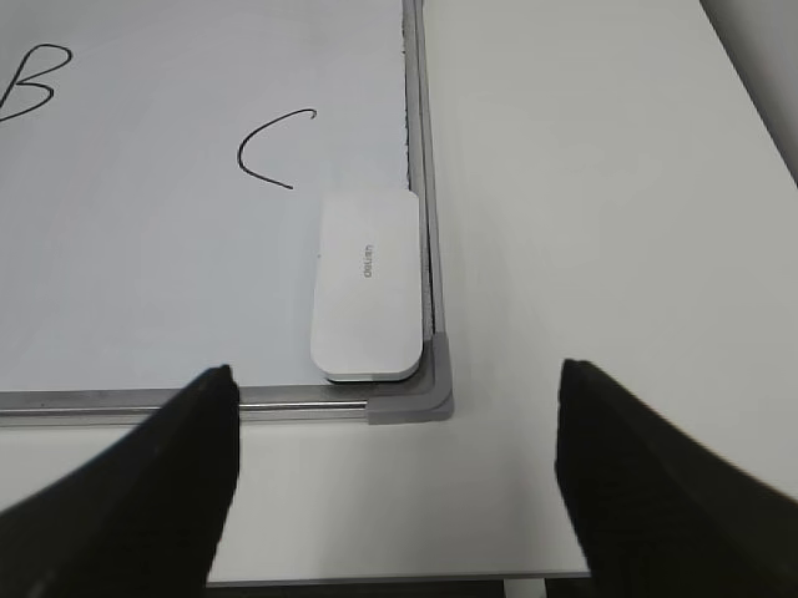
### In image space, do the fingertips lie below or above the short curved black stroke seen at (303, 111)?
The fingertips appear below the short curved black stroke seen at (303, 111) in the photo.

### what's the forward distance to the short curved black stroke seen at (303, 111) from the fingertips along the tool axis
Looking down the gripper's axis, the fingertips are behind the short curved black stroke seen at (303, 111) by 0.389m.

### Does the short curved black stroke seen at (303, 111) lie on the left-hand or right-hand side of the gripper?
The short curved black stroke seen at (303, 111) is positioned to the gripper's left.

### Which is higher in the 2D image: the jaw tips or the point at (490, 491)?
The jaw tips are higher in the 2D image.

